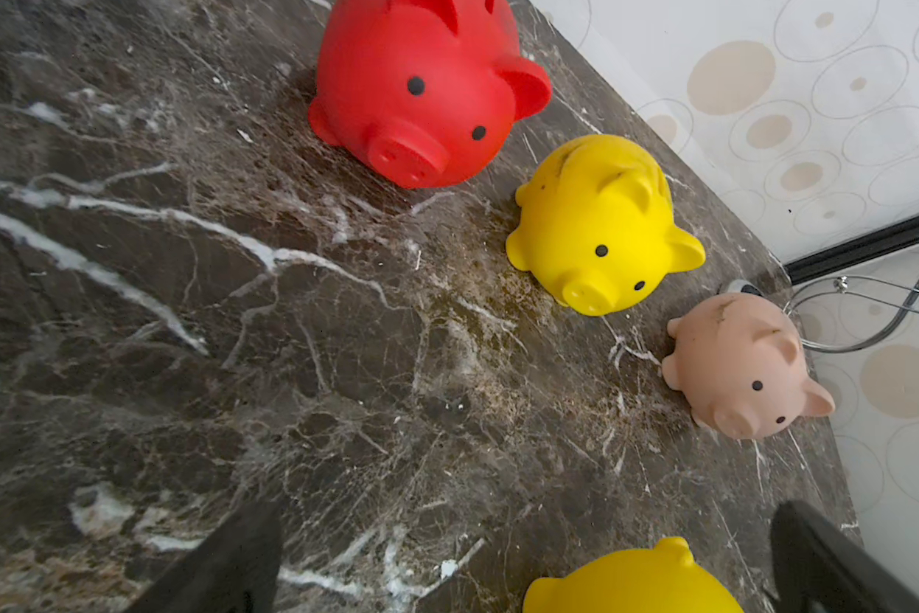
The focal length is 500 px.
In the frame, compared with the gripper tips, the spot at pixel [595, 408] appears higher.
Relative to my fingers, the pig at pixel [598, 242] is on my right.
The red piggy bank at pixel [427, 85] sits 17.3cm from the gripper's fingertips.
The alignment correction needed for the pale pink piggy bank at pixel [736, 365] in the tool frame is 16.6cm right and 16.0cm down.
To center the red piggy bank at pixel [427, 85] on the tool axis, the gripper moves 4.1cm left and 5.0cm up.
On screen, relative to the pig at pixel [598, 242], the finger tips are lower.
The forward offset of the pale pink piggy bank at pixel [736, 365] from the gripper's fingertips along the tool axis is 24.1cm.
